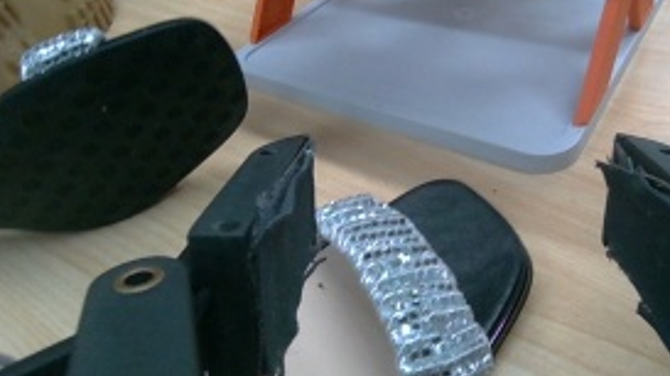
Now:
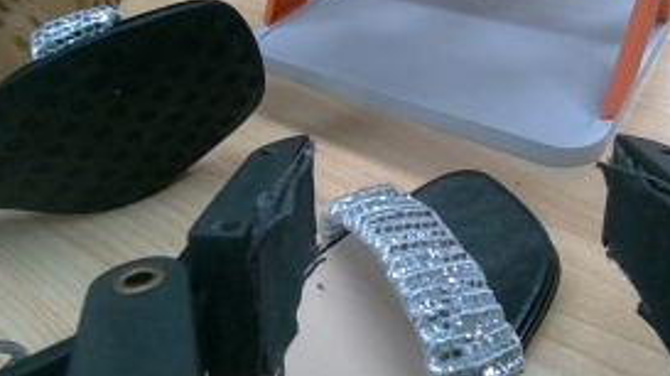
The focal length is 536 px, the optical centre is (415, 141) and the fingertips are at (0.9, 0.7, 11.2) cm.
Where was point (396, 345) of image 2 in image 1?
[371, 348]
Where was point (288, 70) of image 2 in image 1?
[273, 86]
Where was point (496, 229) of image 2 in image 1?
[471, 235]
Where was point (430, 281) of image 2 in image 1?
[401, 285]
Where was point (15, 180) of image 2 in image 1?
[7, 199]
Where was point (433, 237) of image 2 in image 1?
[405, 244]
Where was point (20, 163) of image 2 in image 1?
[12, 181]
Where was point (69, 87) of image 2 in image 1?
[57, 105]
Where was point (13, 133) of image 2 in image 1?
[4, 152]
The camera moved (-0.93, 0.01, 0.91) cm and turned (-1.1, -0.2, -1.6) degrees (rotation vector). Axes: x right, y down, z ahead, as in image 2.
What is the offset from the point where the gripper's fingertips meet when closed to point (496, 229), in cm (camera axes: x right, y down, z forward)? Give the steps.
Match in image 1: (471, 235)
Lens distortion: small
Corrected for the turn = (471, 235) rotated by (1.1, 0.2, 1.6) degrees = (470, 226)
Disparity in x = 470 - 496 = -26 px
Pixels from centre = 470 - 415 = 55 px
Depth = (focal length * move right - pixels from centre * move ahead) / disparity = (536 * (-0.93) - 55 * 0.91) / (-26) = (-498.48 - 50.05) / (-26) = -548.53 / (-26) = 21.1 cm
Right of the camera = (x - centre x) * depth / focal length = (496 - 415) * 21.1 / 536 = 3.2 cm
Down from the camera = (y - centre y) * depth / focal length = (229 - 141) * 21.1 / 536 = 3.5 cm
Offset = (right, down, depth) - fingertips = (3.2, 3.5, 21.1) - (0.9, 0.7, 11.2) = (2.3, 2.8, 9.9) cm
Is that point where the fingertips would close? no
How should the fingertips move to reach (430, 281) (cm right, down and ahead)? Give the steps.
Match in image 1: (401, 285)
Lens distortion: small
Corrected for the turn = (401, 285) rotated by (1.1, 0.2, 1.6) degrees = (399, 274)
Disparity in x = 399 - 430 = -31 px
Pixels from centre = 399 - 415 = -16 px
Depth = (focal length * move right - pixels from centre * move ahead) / disparity = (536 * (-0.93) - (-16) * 0.91) / (-31) = (-498.48 - (-14.56)) / (-31) = -483.92 / (-31) = 15.6 cm
Right of the camera = (x - centre x) * depth / focal length = (430 - 415) * 15.6 / 536 = 0.4 cm
Down from the camera = (y - centre y) * depth / focal length = (281 - 141) * 15.6 / 536 = 4.1 cm
Offset = (right, down, depth) - fingertips = (0.4, 4.1, 15.6) - (0.9, 0.7, 11.2) = (-0.5, 3.4, 4.4) cm
Is that point where the fingertips would close? no
